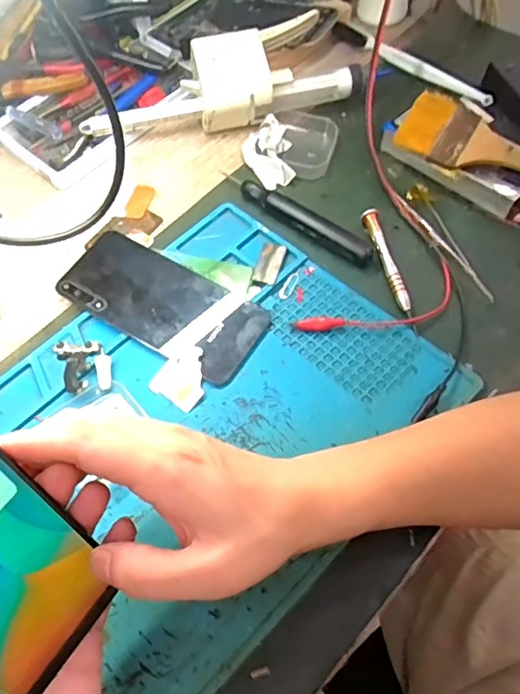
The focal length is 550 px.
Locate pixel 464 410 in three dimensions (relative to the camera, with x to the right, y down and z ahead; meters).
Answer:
(0.117, 0.038, 0.322)

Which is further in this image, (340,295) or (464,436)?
(340,295)

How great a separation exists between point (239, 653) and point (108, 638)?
7.6 centimetres

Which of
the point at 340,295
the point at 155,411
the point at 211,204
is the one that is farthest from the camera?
the point at 211,204

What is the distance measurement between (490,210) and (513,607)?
38.0 centimetres

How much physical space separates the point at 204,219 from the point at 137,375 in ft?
0.495

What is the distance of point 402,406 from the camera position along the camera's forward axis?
375 mm

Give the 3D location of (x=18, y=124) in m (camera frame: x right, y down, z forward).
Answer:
(-0.225, -0.204, 0.515)

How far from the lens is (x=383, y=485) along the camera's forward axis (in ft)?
0.920

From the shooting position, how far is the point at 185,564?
223 mm

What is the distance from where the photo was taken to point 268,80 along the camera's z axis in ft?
1.614

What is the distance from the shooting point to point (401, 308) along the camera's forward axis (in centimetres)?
41.8

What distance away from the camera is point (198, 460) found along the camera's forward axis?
0.242 m

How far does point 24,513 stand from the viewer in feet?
0.743

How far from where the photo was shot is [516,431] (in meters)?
0.302

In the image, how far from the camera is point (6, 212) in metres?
0.460

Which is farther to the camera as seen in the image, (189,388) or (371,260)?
(371,260)

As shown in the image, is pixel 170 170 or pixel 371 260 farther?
pixel 170 170

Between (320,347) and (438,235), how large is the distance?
14.3 cm

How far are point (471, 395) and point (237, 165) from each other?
28.2 centimetres

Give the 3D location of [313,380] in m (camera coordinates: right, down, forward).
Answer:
(0.037, 0.025, 0.387)

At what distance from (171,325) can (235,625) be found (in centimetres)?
21.1

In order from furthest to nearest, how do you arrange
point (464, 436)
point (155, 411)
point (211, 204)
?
point (211, 204) → point (155, 411) → point (464, 436)
